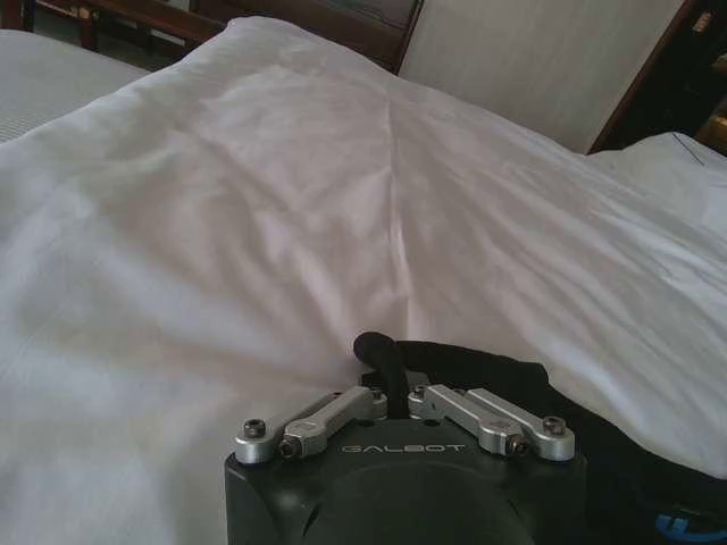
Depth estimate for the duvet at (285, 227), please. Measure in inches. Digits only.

12.4

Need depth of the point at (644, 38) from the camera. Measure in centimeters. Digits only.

285.9

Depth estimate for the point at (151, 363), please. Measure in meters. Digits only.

0.186

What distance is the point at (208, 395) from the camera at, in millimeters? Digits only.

183

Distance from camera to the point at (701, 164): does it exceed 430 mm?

yes

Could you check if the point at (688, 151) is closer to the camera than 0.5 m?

no

